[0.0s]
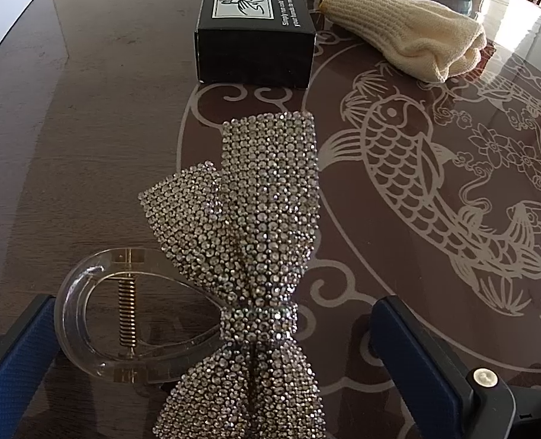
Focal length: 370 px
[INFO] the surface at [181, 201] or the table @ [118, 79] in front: the surface at [181, 201]
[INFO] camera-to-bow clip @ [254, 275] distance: 79 mm
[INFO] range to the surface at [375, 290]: 130 mm
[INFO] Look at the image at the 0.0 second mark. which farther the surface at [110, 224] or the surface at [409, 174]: the surface at [409, 174]
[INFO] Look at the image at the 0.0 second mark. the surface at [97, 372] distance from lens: 88 mm
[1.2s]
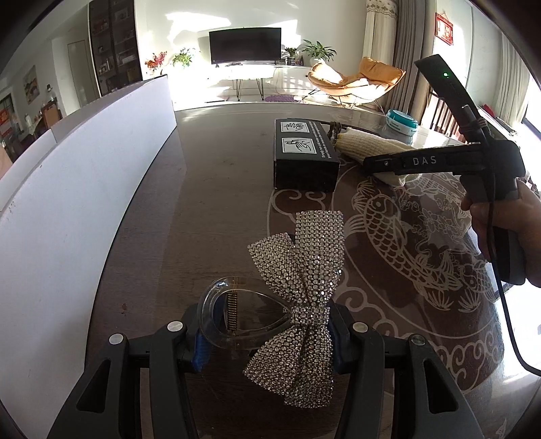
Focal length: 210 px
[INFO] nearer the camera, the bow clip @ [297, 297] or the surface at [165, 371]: the surface at [165, 371]
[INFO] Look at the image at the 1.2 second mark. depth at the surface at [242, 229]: 163 mm
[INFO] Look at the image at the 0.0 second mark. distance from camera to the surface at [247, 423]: 70 mm
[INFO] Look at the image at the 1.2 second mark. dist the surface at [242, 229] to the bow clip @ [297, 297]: 87 mm
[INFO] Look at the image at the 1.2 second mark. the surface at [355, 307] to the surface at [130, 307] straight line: 154 mm
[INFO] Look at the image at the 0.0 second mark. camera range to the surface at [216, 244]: 80 mm
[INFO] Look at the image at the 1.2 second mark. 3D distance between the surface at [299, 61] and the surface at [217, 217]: 2867 mm
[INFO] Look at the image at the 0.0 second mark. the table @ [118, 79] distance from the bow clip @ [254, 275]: 153 mm
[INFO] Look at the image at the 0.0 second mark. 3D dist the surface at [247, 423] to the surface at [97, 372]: 47 mm
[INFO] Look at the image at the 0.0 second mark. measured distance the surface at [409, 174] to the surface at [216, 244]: 116 mm
